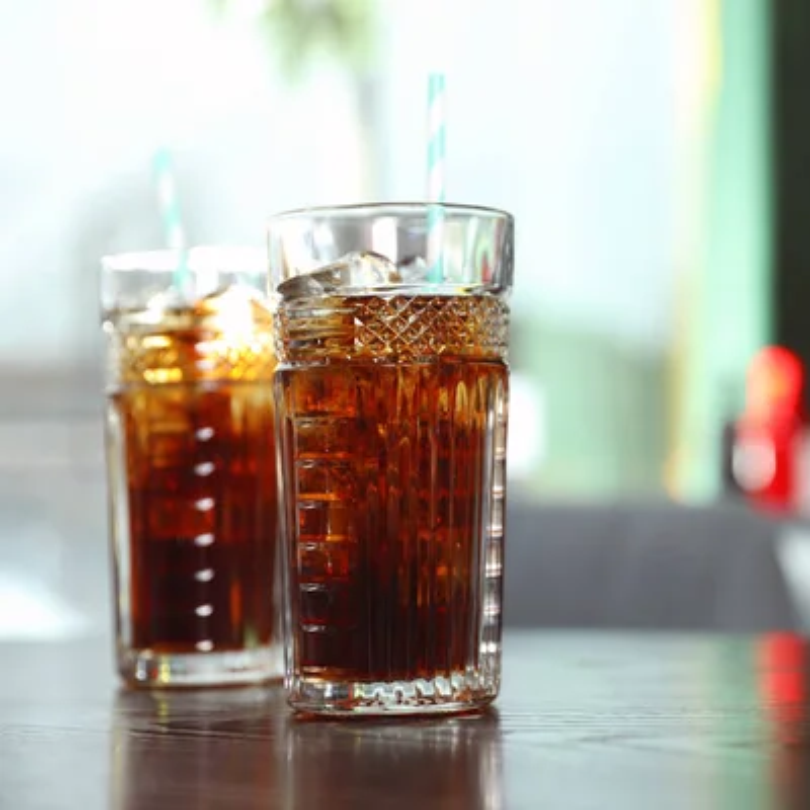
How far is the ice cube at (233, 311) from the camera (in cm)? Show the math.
Edges: (193, 305), (270, 310)
Real span ≈ 2.7 cm
Apparent span = √((270 - 193)² + (310 - 305)²) = 77 px
Focal length ≈ 2580 px
Depth = focal length · real span / apparent span = 2580 · 2.7 / 77 = 90.5 cm
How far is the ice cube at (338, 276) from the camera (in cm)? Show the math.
Edges: (276, 289), (398, 271)
Real span ≈ 3.8 cm
Apparent span = √((398 - 276)² + (289 - 271)²) = 123 px
Depth = focal length · real span / apparent span = 2580 · 3.8 / 123 = 79.7 cm
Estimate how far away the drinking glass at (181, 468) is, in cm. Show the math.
Edges: (184, 251), (200, 685)
Real span ≈ 15.2 cm
Apparent span = √((200 - 184)² + (685 - 251)²) = 434 px
Depth = focal length · real span / apparent span = 2580 · 15.2 / 434 = 90.4 cm
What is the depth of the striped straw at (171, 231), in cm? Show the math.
Edges: (159, 149), (185, 295)
Real span ≈ 5.2 cm
Apparent span = √((185 - 159)² + (295 - 149)²) = 148 px
Depth = focal length · real span / apparent span = 2580 · 5.2 / 148 = 90.6 cm
